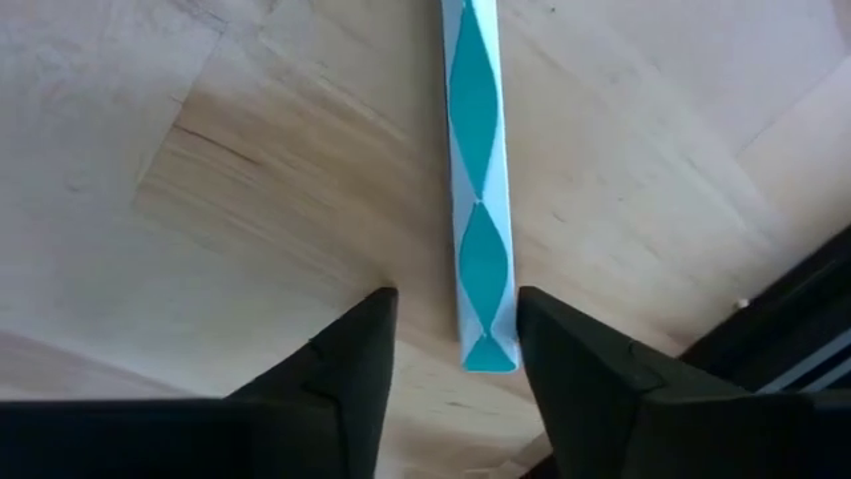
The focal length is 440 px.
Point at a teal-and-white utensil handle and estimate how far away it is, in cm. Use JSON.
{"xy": [471, 39], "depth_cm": 7.6}
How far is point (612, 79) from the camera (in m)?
0.087
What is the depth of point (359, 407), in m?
0.072
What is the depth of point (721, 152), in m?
0.099
